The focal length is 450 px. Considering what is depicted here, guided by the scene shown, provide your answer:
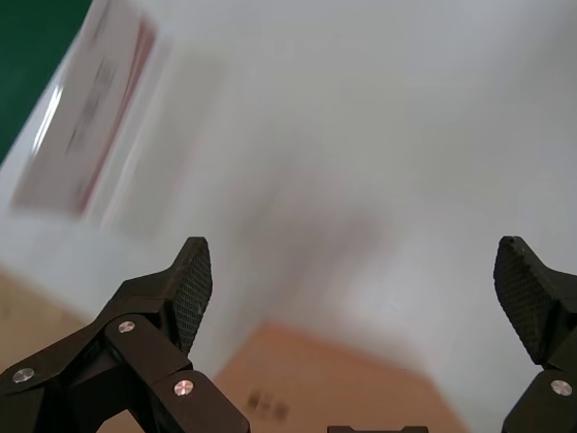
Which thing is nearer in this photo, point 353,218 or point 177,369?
point 177,369

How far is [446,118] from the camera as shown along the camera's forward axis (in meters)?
0.436

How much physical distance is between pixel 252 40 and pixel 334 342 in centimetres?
30.0

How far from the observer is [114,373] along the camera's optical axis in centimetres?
10.2

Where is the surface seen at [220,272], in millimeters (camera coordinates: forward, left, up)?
(431, 64, -53)

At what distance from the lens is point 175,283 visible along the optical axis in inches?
5.06

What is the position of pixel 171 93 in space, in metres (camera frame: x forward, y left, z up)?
(0.431, 0.109, 0.115)

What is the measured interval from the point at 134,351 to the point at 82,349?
0.56 inches

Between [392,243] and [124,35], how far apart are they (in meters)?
0.321

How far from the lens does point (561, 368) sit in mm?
86

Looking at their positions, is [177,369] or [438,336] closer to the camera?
[177,369]

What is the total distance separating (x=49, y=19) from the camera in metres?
0.426

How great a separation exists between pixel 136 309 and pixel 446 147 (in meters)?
0.387

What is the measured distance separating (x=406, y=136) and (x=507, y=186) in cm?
11.5

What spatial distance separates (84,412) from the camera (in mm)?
101

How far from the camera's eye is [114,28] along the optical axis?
0.429 m

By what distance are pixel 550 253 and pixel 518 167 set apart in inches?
3.71

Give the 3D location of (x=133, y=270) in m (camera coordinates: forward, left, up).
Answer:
(0.429, 0.144, -0.050)

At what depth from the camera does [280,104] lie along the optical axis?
433mm

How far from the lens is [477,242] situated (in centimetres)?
43.9
